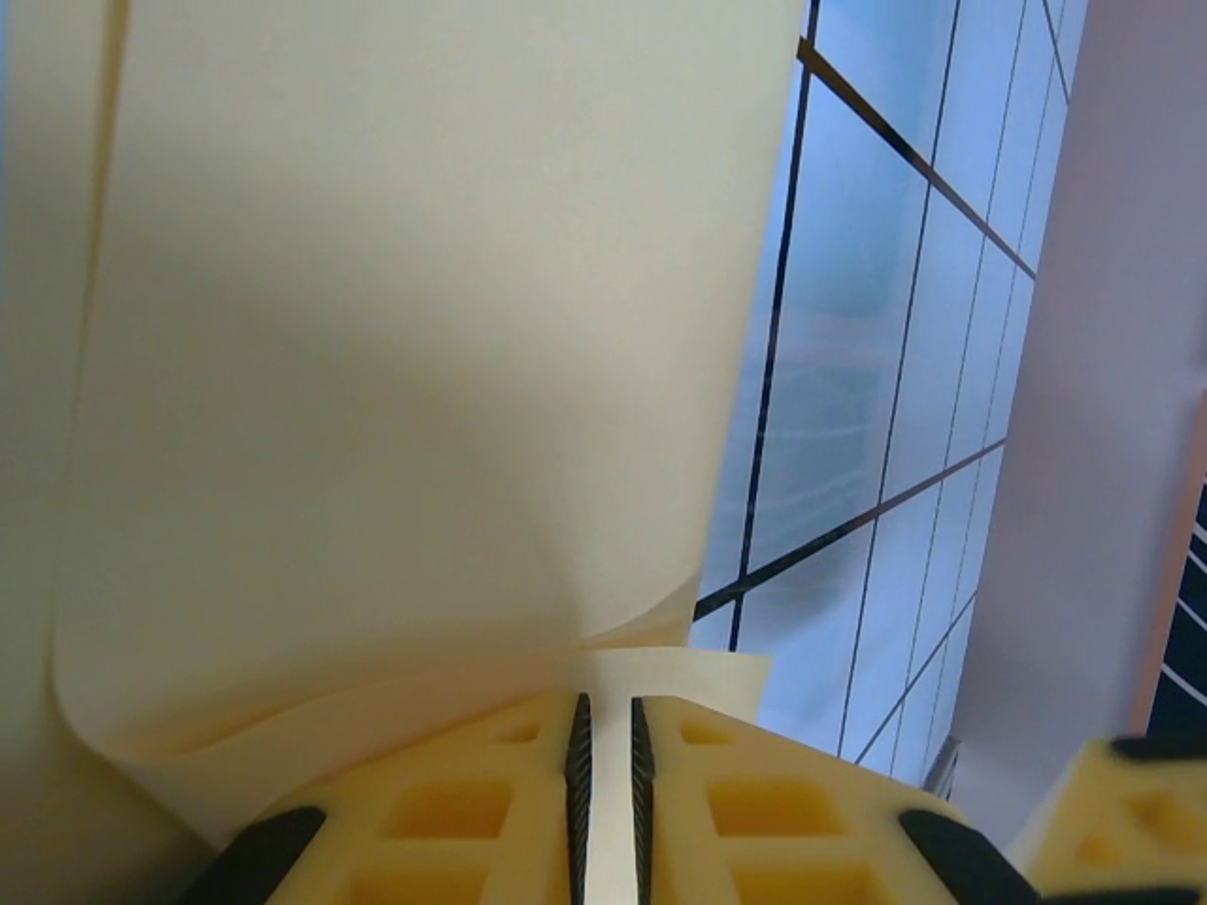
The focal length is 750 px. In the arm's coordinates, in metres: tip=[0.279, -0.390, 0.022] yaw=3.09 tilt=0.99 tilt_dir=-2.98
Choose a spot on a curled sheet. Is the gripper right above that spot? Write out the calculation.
Curled sheet: pixel (429, 249)
Going straight down, the gripper lands at: (543, 700)
Offset right in the image ≈ -0.015 m
Offset up in the image ≈ 0.058 m
Image right, in the arm's axes = (cos(yaw), sin(yaw)) = (cos(3.09), sin(3.09)) = (-0.999, 0.052)
Image up, in the arm's axes = (-sin(yaw), cos(yaw)) = (-0.052, -0.999)
Move = offset right × image right + offset up × image up = -0.015 × (-0.999, 0.052) + 0.058 × (-0.052, -0.999) = (0.012, -0.059) m
New position = tip + move = (0.279, -0.390) + (0.012, -0.059) = (0.291, -0.449) m
Length of the move = √(0.012² + (-0.059)²) = 0.060 m
Lined up (within 0.02 m)? 0.060 ≥ 0.02, so no
